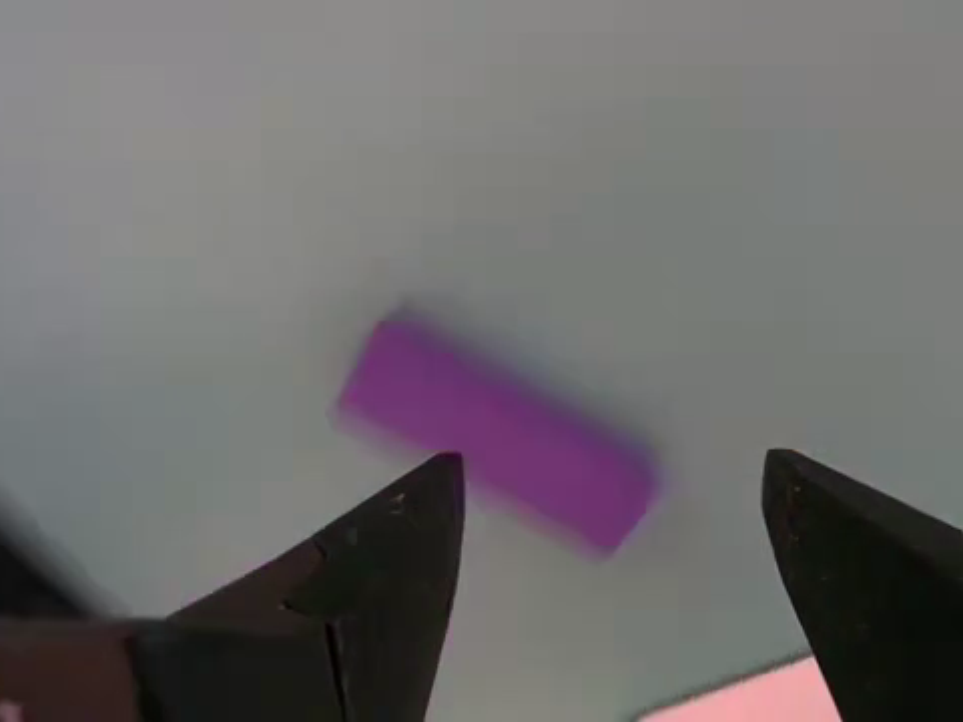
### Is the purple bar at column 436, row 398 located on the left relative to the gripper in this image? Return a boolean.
true

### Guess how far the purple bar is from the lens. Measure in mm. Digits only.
144

